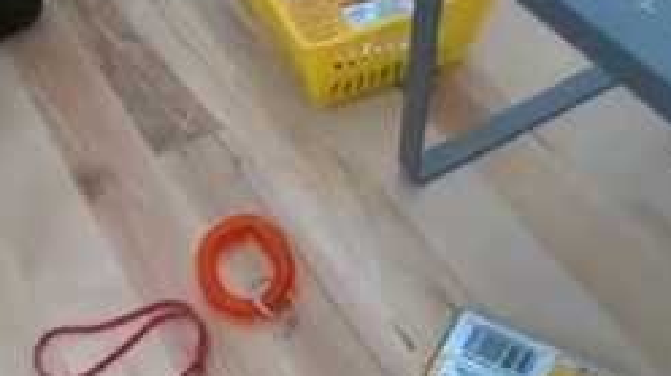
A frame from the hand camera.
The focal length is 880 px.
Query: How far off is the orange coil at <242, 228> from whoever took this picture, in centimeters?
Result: 42.6
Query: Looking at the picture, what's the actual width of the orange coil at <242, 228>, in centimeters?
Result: 4.5
